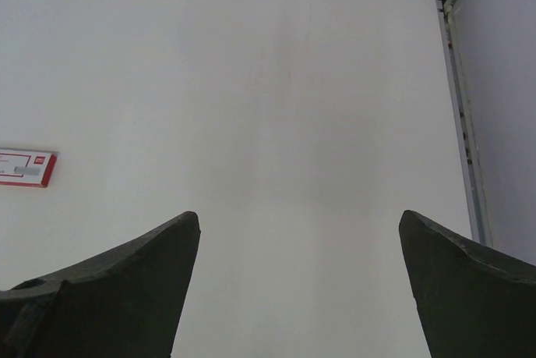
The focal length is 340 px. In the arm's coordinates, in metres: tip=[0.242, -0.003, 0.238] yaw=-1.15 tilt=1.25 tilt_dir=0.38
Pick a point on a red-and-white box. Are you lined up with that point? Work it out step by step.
Red-and-white box: at (12, 166)
Spot straight below the gripper: (274, 269)
Offset right in the image ≈ -0.291 m
Offset up in the image ≈ 0.106 m
Image right, in the arm's axes = (cos(yaw), sin(yaw)) = (cos(-1.15), sin(-1.15)) = (0.408, -0.913)
Image up, in the arm's axes = (-sin(yaw), cos(yaw)) = (0.913, 0.408)
Move = offset right · image right + offset up · image up = -0.291 · (0.408, -0.913) + 0.106 · (0.913, 0.408) = (-0.022, 0.309) m
Target = tip + move = (0.242, -0.003) + (-0.022, 0.309) = (0.220, 0.306) m
Distance to move = √((-0.022)² + 0.309²) = 0.310 m
Lined up (within 0.02 m)? 0.310 ≥ 0.02, so no
